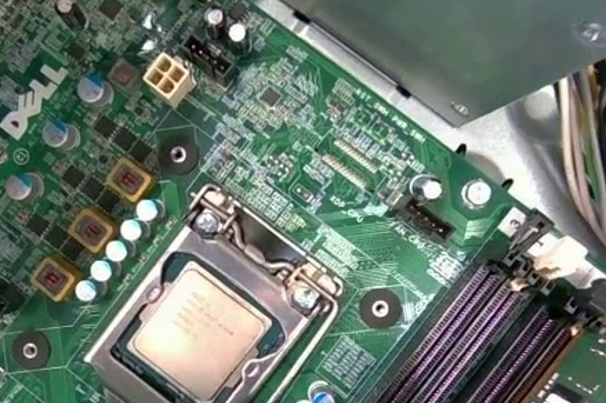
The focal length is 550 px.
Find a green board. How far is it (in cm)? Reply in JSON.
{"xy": [297, 140], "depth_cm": 16.4}
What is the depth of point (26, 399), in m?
0.168
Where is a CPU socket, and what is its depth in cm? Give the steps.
Position in the image: (232, 296)
Opposite edges: (141, 283), (288, 384)
Apparent size = √((288 - 141)² + (384 - 283)²) = 178 px
True size ≈ 5.3 cm
Distance = focal length · true size / apparent size = 550 · 5.3 / 178 = 16.4 cm
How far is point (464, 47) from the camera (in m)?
0.125
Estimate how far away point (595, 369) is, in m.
0.135
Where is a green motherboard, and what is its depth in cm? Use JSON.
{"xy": [319, 162], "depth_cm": 16.3}
